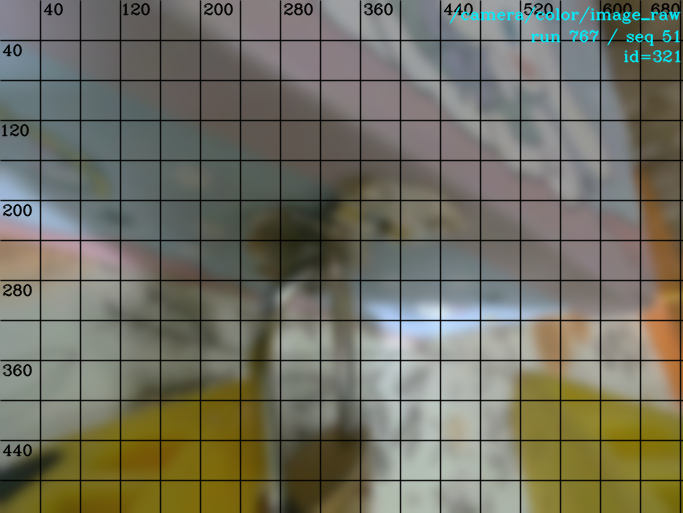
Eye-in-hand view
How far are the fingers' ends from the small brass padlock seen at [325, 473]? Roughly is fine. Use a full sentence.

The Euclidean distance from the gripper fingertips to the small brass padlock seen at [325, 473] is 0.02 meters.

